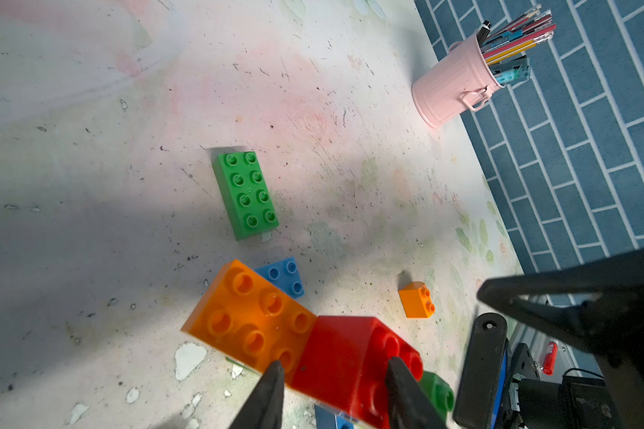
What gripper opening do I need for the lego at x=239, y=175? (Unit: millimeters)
Approx. 35 mm.
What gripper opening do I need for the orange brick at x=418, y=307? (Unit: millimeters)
Approx. 32 mm.
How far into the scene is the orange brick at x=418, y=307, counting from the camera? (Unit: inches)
Approx. 11.6 in.
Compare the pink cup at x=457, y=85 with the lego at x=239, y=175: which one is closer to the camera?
The lego.
